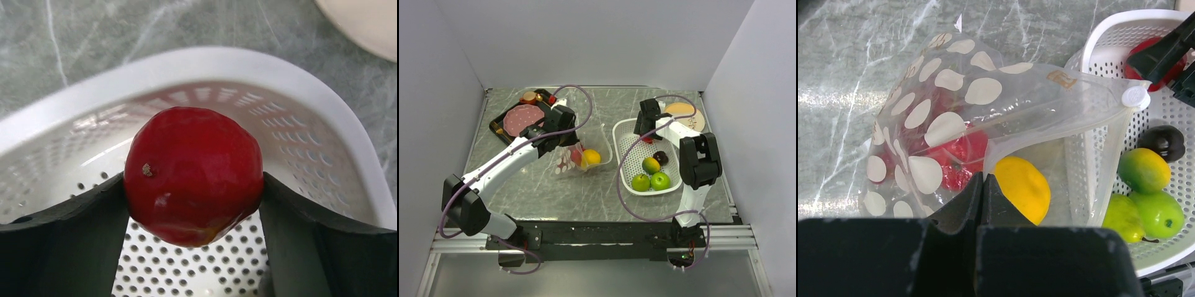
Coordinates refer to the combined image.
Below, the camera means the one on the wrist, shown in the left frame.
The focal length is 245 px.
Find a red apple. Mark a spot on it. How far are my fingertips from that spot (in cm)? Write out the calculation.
Where the fingertips would meet: pixel (194, 177), depth: about 14.9 cm
Red apple: pixel (194, 174), depth: about 10.0 cm
Forward = object depth - fingertip depth = 10.0 - 14.9 = -4.9 cm
Right of the fingertips: about 0.2 cm
Down from the fingertips: about -0.7 cm
Straight-line distance = sqrt(forward^2 + right^2 + down^2) = sqrt((-4.9)^2 + 0.2^2 + (-0.7)^2) = 5.0 cm
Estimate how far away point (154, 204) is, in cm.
10.5
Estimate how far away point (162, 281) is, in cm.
20.8
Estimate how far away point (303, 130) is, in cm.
11.6
